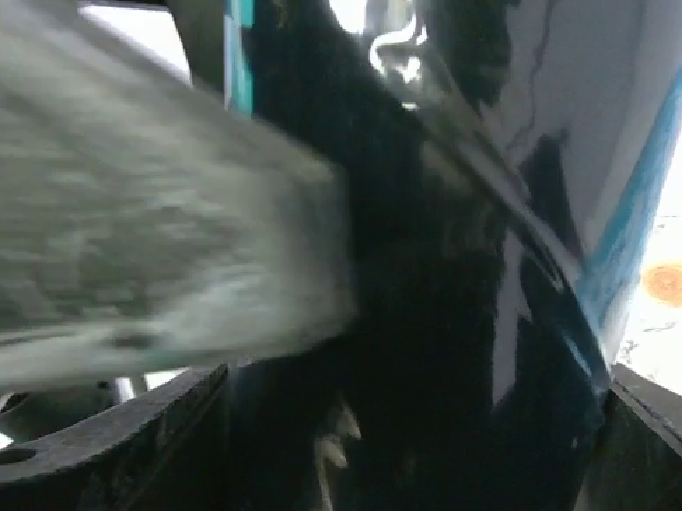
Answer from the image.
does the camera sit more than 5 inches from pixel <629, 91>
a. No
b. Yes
a. No
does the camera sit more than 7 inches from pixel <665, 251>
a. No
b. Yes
b. Yes
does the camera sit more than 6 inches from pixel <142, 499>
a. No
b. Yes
a. No
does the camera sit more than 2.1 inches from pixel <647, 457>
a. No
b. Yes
b. Yes
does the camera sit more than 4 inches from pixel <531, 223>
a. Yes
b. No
b. No
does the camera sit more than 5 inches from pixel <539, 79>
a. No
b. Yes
a. No
